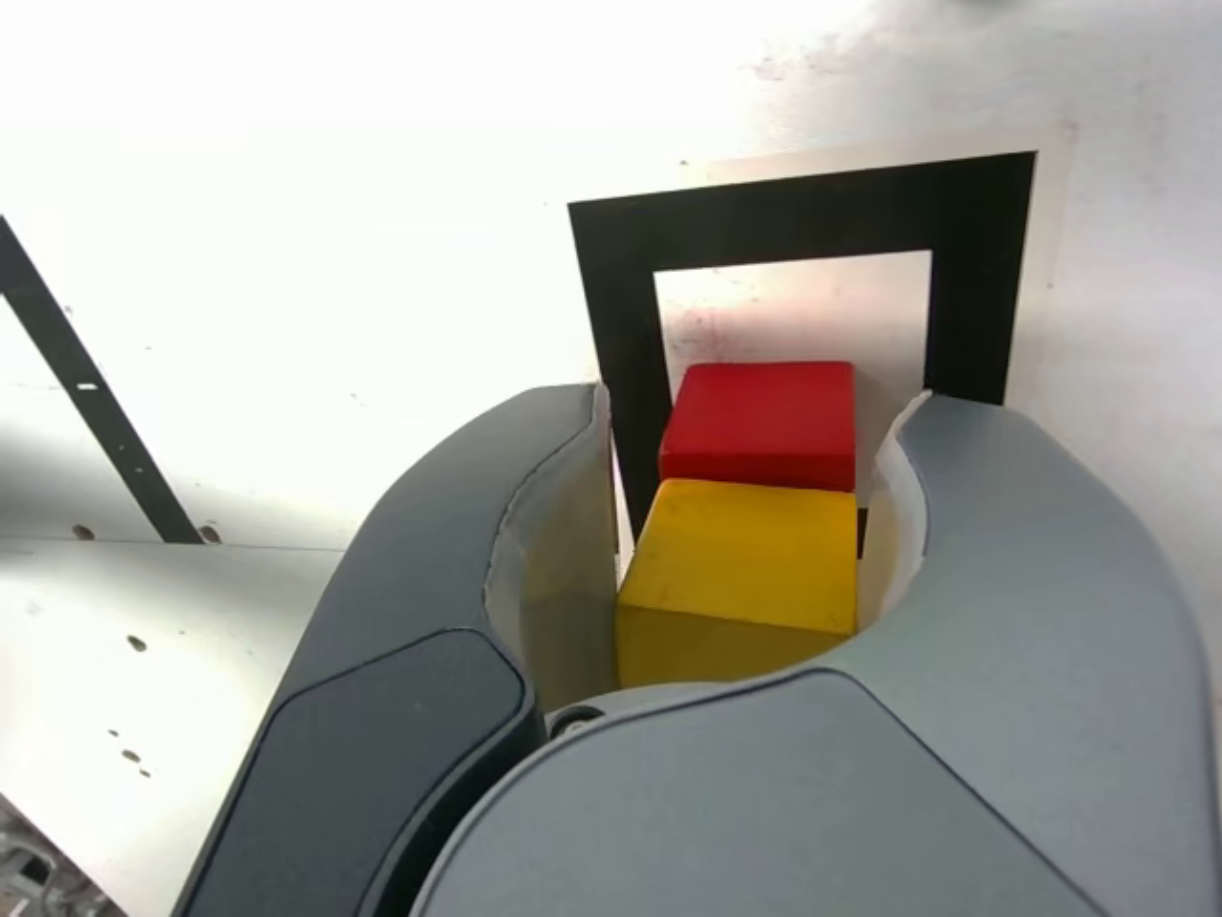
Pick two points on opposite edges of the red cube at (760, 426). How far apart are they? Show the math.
True size ≈ 4.0 cm
Edge pixels: (667, 426), (854, 426)
Apparent size = 854 − 667 = 187 px
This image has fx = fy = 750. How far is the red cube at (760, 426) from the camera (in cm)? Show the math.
Distance from the camera = focal length × true size / apparent size = 750 × 4.0 / 187 = 16.0 cm
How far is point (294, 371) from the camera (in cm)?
22.1
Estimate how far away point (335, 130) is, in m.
0.18
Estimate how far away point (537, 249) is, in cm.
18.1
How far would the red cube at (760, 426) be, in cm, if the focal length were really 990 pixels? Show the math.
Distance from the camera = focal length × true size / apparent size = 990 × 4.0 / 187 = 21.2 cm
